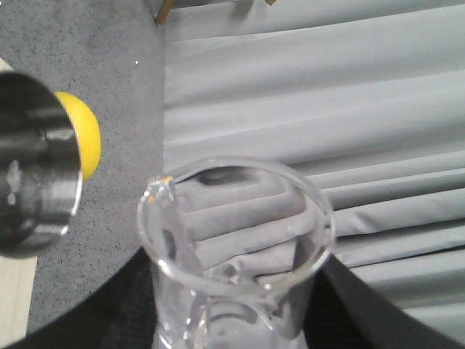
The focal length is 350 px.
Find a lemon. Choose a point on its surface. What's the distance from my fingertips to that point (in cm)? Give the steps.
Where the fingertips would meet: pixel (237, 263), depth: about 11.7 cm
Lemon: pixel (83, 118), depth: about 30.0 cm
Ahead = object depth - fingertip depth = 30.0 - 11.7 = 18.3 cm
Right of the fingertips: about -12.8 cm
Down from the fingertips: about -7.3 cm
Distance = sqrt(ahead^2 + right^2 + down^2) = sqrt(18.3^2 + (-12.8)^2 + (-7.3)^2) = 23.5 cm
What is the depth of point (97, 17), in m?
0.529
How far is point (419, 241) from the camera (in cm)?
55.0
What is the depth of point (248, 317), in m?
0.091
